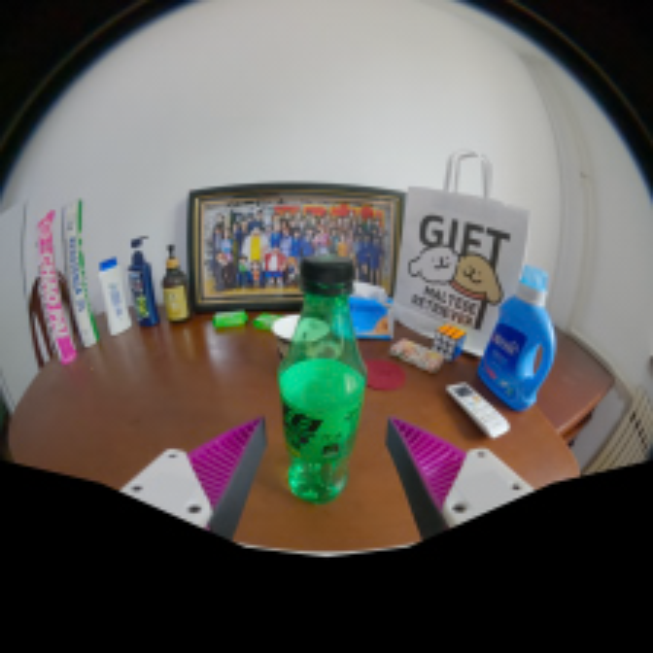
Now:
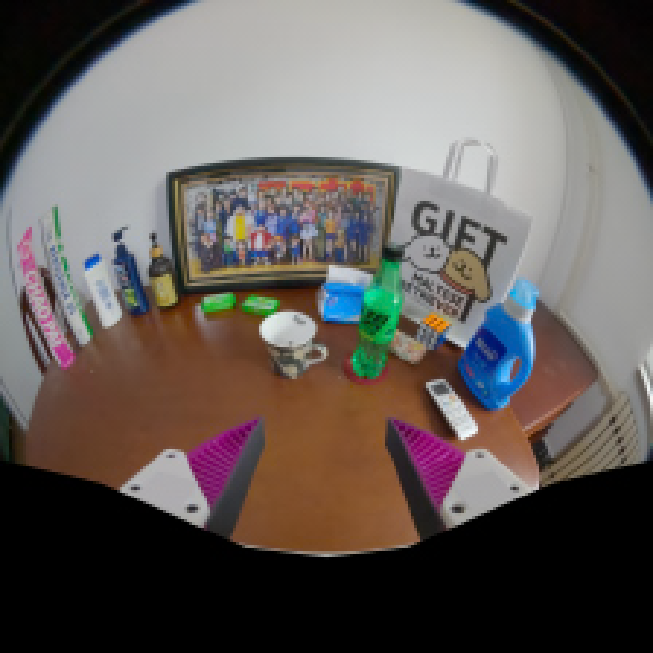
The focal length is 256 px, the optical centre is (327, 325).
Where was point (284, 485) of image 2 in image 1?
[290, 490]
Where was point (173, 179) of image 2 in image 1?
[194, 197]
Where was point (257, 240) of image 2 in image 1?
[272, 261]
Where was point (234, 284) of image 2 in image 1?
[247, 303]
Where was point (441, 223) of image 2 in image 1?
[447, 233]
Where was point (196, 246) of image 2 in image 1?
[212, 264]
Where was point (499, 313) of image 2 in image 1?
[513, 304]
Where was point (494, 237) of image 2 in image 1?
[497, 237]
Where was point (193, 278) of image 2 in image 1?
[206, 296]
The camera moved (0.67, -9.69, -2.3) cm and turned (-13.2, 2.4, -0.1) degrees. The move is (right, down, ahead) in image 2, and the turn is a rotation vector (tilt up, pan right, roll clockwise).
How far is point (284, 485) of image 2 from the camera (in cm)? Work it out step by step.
Same point in image 1: (290, 490)
Lens distortion: too large to triangulate
Depth by eye ~ 30.4 cm
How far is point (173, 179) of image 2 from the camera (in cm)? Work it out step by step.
Same point in image 1: (194, 197)
Lens distortion: too large to triangulate
Depth by eye ~ 47.3 cm
